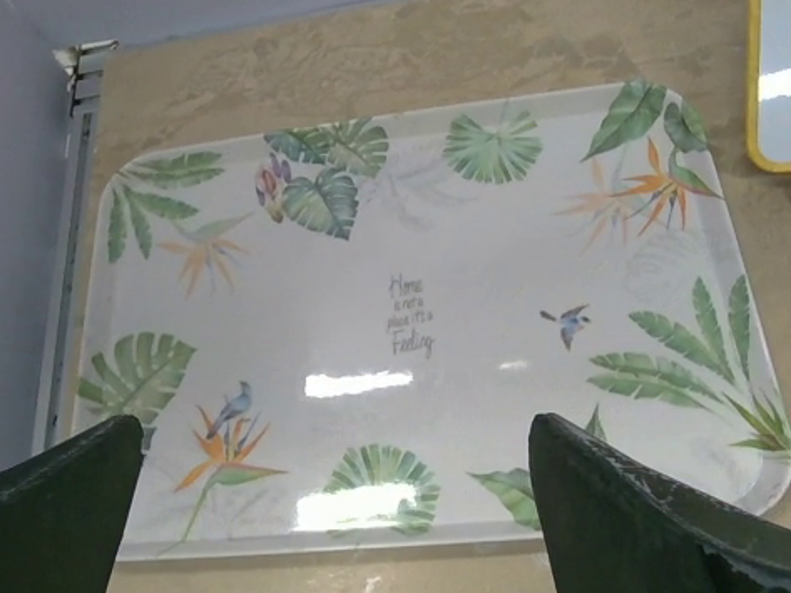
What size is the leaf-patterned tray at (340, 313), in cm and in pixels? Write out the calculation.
True size ≈ 45.2 cm
Edge pixels: (81, 364), (747, 291)
Apparent size = √((747 − 81)² + (364 − 291)²) = 670 px
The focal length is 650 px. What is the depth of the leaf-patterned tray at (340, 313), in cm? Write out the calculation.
Depth = focal length × true size ÷ apparent size = 650 × 45.2 ÷ 670 = 43.9 cm
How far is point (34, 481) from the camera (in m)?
0.101
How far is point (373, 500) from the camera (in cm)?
40.2
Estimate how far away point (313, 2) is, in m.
0.576
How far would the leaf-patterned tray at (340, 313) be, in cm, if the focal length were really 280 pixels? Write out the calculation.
Depth = focal length × true size ÷ apparent size = 280 × 45.2 ÷ 670 = 18.9 cm
